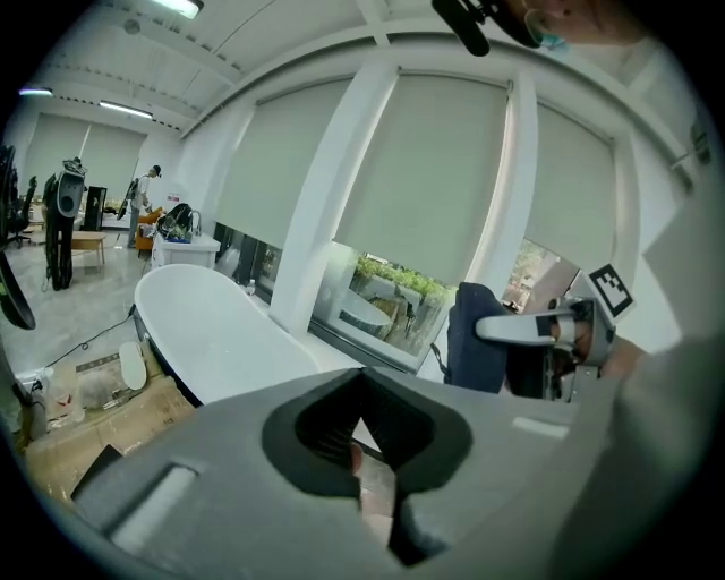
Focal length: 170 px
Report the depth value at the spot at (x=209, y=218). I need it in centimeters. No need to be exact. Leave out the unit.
151
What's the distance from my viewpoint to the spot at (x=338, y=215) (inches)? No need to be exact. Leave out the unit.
38
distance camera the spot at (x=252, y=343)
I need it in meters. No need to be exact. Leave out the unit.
1.03
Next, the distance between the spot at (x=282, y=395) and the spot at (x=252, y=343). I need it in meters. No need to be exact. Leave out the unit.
1.25
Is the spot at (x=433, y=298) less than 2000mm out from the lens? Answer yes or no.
Yes
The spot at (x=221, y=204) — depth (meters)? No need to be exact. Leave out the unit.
1.48
